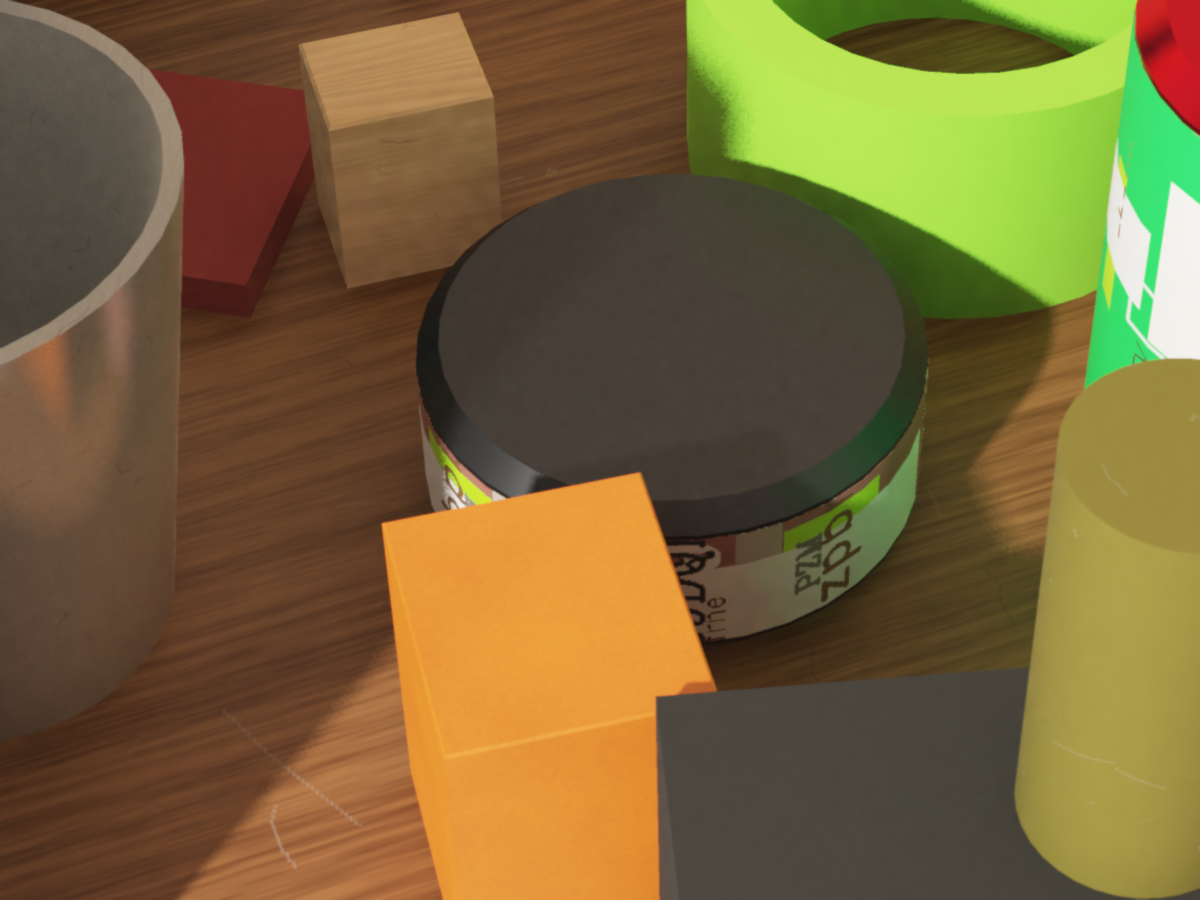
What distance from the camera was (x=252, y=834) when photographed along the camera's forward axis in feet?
1.54

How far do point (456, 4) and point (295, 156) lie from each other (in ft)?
0.21

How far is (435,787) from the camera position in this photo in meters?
0.43

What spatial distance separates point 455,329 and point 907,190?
0.09 meters

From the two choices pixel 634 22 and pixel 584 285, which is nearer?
pixel 584 285

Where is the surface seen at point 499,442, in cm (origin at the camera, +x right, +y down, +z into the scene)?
(-1.6, -0.1, 47.7)

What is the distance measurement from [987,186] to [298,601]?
0.14 meters

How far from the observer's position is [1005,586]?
0.50 meters

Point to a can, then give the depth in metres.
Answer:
(688, 383), 0.485 metres

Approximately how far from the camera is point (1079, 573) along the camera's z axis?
0.34m

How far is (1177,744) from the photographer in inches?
13.97

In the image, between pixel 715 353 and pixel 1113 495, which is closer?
pixel 1113 495

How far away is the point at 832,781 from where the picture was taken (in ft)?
1.28

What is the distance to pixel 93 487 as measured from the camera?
1.460 feet

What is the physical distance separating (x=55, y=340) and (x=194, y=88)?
0.18 m

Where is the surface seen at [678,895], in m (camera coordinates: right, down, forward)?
(0.010, 0.057, 0.380)

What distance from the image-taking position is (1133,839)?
1.212 feet

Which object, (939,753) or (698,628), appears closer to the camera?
(939,753)
